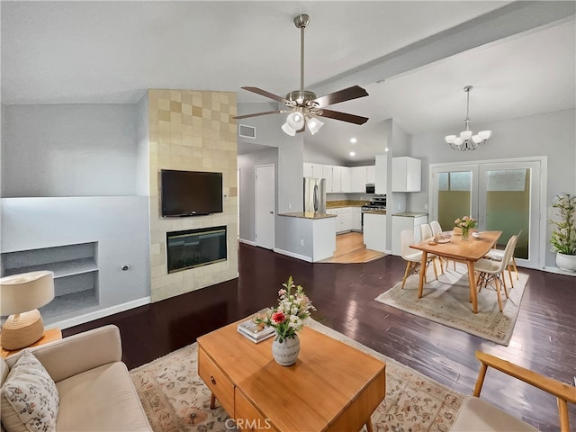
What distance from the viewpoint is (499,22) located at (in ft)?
9.08

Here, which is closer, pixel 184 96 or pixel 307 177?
pixel 184 96

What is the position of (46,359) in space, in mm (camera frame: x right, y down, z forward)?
(-1424, 846, 1577)

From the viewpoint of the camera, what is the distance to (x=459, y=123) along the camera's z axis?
562cm

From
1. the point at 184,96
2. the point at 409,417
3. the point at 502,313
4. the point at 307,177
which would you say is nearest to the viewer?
the point at 409,417

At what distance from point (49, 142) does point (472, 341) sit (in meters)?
5.34

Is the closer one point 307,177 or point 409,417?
point 409,417

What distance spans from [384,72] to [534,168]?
3.58m

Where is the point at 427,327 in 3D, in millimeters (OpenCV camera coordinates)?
(1510, 1207, 2906)

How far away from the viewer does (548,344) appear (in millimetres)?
2570

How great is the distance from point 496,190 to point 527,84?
2.02 meters

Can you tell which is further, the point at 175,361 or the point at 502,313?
the point at 502,313

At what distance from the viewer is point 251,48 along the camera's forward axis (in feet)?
9.61

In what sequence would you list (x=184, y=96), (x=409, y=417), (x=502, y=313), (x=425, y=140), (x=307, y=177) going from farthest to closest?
1. (x=307, y=177)
2. (x=425, y=140)
3. (x=184, y=96)
4. (x=502, y=313)
5. (x=409, y=417)

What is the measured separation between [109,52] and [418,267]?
513 cm

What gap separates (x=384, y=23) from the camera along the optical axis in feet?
8.93

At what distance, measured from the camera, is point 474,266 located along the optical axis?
3.51m

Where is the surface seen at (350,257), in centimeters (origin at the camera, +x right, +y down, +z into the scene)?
(136, 91, 582)

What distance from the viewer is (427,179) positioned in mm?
6266

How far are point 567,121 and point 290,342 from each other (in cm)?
609

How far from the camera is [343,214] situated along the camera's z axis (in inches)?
352

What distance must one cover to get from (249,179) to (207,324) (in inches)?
177

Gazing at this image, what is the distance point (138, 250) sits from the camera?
11.5 ft
